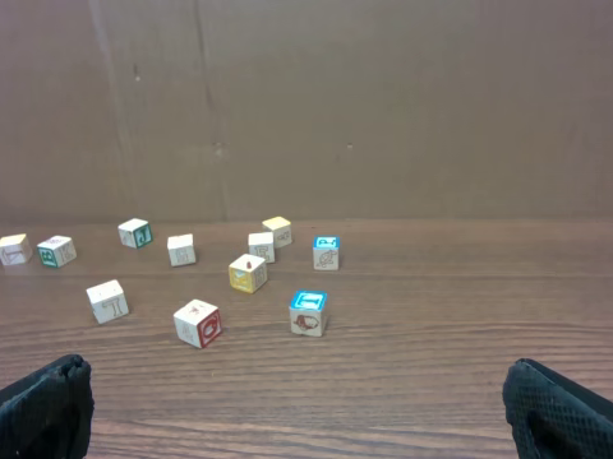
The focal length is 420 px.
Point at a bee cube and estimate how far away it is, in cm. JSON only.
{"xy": [307, 314], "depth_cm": 38.4}
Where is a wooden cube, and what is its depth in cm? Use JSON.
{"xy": [197, 319], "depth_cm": 37.7}
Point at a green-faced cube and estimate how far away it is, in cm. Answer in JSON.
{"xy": [134, 230], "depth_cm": 56.7}
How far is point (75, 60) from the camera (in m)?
0.574
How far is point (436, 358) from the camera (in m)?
0.356
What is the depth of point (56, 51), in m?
0.571
